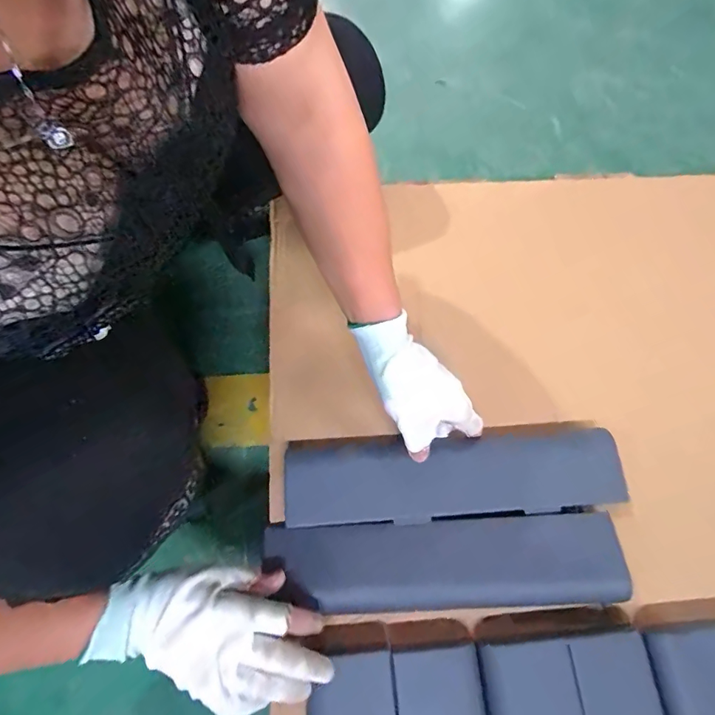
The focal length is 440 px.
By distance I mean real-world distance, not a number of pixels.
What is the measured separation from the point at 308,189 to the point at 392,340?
0.445 ft

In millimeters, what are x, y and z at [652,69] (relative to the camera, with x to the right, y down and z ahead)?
(563, -550, 844)

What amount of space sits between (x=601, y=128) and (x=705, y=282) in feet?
1.339

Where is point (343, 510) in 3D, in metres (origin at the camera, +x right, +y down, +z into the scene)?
(-0.013, 0.143, 0.413)

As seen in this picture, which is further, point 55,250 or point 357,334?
point 357,334

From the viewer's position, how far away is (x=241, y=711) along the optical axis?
33.8 cm

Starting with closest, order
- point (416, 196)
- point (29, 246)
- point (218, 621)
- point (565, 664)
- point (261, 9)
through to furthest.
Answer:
point (29, 246) < point (261, 9) < point (218, 621) < point (565, 664) < point (416, 196)

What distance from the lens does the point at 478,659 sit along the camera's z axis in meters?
0.378

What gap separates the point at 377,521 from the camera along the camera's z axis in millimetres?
414

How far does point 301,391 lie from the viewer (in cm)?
47.2

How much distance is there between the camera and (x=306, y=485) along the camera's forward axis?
0.422 metres

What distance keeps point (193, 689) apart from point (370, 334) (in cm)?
30.4

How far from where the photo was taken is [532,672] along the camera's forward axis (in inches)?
14.65

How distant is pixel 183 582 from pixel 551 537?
1.058 ft

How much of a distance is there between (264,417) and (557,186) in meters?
0.506

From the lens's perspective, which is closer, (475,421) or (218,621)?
(218,621)

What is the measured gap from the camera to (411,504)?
0.424 m

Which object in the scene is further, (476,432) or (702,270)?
(702,270)

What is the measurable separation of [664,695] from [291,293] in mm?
510

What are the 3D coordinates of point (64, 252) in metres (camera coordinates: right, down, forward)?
(-0.129, -0.046, 0.195)

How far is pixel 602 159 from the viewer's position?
78.8 centimetres

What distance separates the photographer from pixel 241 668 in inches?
13.25

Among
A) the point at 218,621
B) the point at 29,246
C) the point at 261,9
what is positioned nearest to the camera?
the point at 29,246
